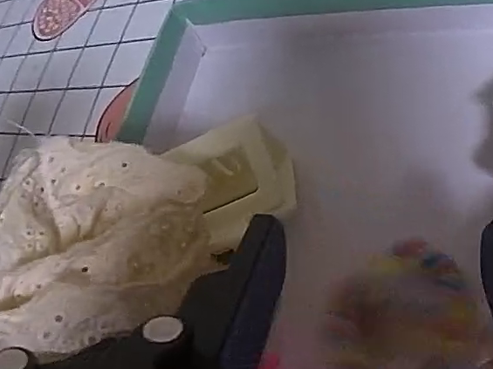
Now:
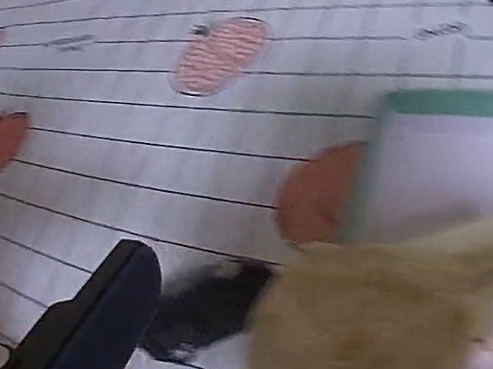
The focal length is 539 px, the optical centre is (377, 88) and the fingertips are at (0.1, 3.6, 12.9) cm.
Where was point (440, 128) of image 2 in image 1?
[237, 34]
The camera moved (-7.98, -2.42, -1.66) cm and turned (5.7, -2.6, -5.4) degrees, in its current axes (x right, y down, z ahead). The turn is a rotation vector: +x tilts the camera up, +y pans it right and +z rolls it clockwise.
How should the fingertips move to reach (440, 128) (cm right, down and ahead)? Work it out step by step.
Match in image 1: (237, 34)
Lens distortion: small
With the camera's turn undone = (237, 34) rotated by (-5.7, 2.6, 5.4) degrees = (267, 76)
Disparity in x = 267 - 440 = -173 px
Pixels from centre = 267 - 377 = -110 px
Depth = (focal length · move right - pixels from centre · move ahead) / disparity = (539 · (-7.98) - (-110) · (-1.66)) / (-173) = (-4301.22 - 182.6) / (-173) = -4483.82 / (-173) = 25.9 cm
Right of the camera = (x - centre x) · depth / focal length = (440 - 377) · 25.9 / 539 = 3.0 cm
Down from the camera = (y - centre y) · depth / focal length = (128 - 88) · 25.9 / 539 = 1.9 cm
From the fingertips = (right, down, depth) - fingertips = (3.0, 1.9, 25.9) - (0.1, 3.6, 12.9) = (2.9, -1.7, 13.0) cm
If I closed now, would that point be between the fingertips? no
